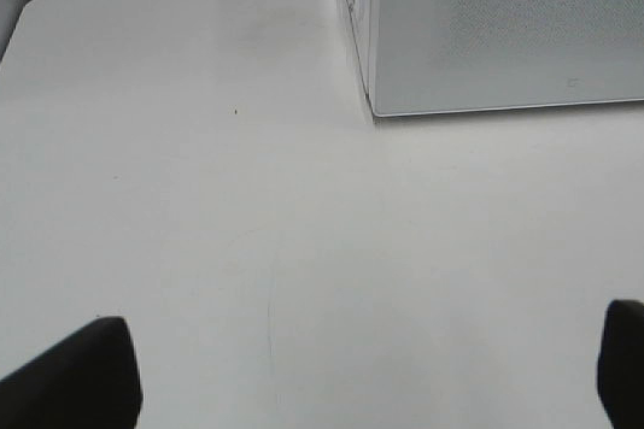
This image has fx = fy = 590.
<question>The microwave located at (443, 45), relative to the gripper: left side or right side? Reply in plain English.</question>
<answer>That's right.</answer>
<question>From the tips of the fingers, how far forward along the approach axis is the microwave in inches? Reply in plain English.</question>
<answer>Roughly 15.9 inches ahead of the tips.</answer>
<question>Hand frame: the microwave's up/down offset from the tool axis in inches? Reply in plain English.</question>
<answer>2.0 inches up.</answer>
